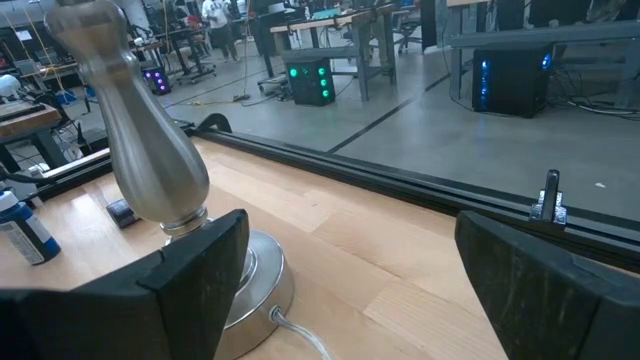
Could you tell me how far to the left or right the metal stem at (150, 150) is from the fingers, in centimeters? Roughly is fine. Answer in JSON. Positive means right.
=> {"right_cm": -12}
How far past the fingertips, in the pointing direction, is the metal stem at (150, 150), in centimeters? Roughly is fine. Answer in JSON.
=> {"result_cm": 11}
